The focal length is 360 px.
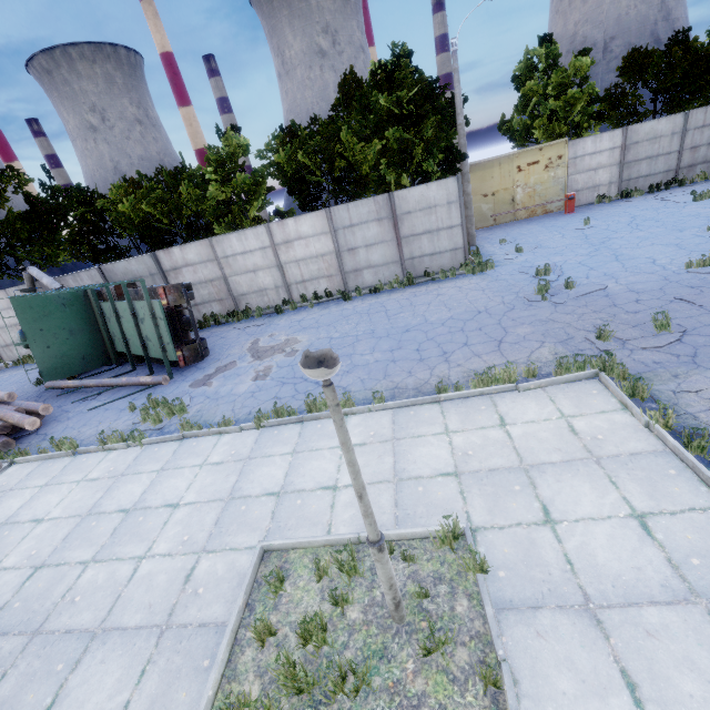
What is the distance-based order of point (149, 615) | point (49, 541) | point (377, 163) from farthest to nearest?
point (377, 163)
point (49, 541)
point (149, 615)

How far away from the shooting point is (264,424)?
316 inches

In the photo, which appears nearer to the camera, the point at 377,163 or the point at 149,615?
the point at 149,615

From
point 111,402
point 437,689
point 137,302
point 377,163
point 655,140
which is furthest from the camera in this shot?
point 655,140

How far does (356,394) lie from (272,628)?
5.00m

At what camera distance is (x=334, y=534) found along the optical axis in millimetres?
5156

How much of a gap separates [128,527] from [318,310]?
1055cm

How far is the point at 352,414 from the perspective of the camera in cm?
772

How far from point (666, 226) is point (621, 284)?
6.88 meters

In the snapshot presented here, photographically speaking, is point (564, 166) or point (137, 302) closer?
point (137, 302)

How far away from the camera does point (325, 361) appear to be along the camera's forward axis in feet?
9.04

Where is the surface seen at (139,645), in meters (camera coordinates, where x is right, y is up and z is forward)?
(-2.67, -3.58, 4.39)

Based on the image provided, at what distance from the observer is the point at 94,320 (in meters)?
14.6

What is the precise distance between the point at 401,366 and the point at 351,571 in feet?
17.7

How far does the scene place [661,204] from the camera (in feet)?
58.1

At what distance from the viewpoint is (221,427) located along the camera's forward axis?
8.23 m

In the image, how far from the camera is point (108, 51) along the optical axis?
258 feet

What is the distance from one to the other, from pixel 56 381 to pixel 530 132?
1510 inches

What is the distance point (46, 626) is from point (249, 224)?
633 inches

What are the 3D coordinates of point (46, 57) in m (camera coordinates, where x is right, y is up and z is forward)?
(-65.49, 63.14, 75.25)

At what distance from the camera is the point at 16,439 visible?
10.6 metres

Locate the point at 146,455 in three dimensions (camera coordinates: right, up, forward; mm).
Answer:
(-4788, -2311, 8172)

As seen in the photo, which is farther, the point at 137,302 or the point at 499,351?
the point at 137,302
